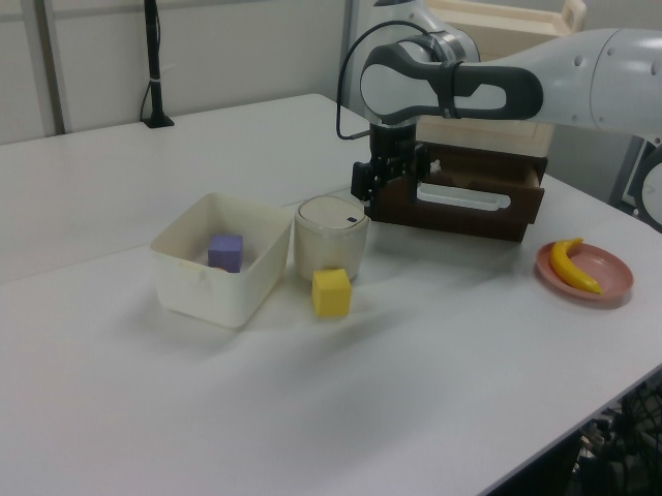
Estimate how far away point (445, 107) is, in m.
0.761
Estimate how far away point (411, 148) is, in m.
0.996
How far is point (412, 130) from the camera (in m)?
0.979
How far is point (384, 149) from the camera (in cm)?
98.8
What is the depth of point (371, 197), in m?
1.034
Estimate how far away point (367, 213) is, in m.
1.055
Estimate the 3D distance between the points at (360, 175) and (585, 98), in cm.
40.3
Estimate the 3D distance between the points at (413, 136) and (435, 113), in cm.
21.5
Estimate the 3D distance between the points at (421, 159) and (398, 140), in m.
0.104
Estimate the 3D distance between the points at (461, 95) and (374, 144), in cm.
27.2
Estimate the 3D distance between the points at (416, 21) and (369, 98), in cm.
13.8
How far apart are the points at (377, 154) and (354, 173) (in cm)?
4.7
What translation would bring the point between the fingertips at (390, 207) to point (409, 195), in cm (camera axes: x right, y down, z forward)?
3.4, -2.1, 1.9
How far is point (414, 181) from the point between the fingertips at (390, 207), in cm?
6.0
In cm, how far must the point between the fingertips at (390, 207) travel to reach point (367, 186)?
6.8
